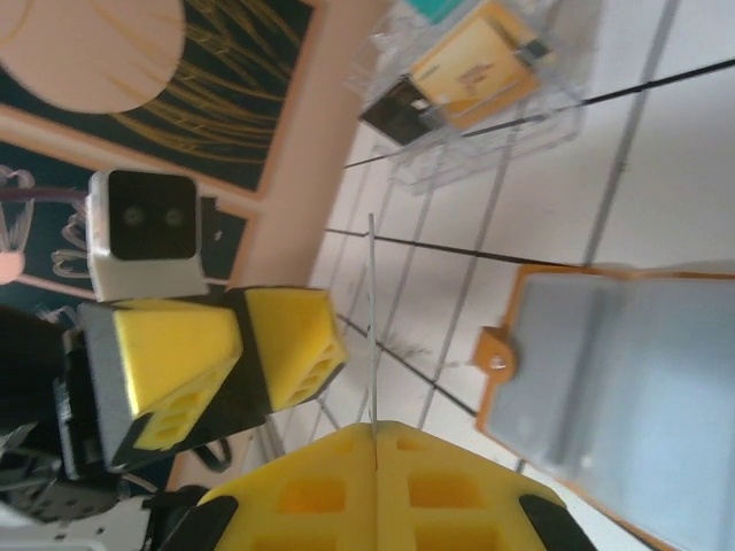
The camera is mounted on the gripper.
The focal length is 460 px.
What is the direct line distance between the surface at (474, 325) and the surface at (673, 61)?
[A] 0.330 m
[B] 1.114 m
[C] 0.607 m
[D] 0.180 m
[D] 0.180 m
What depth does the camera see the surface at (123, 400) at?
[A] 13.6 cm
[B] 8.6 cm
[A] 13.6 cm
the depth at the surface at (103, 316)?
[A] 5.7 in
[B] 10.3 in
[A] 5.7 in
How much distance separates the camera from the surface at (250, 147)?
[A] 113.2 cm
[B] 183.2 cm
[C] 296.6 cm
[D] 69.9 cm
[D] 69.9 cm
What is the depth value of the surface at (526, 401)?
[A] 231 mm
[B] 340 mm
[A] 231 mm
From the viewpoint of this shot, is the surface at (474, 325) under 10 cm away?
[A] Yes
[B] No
[B] No
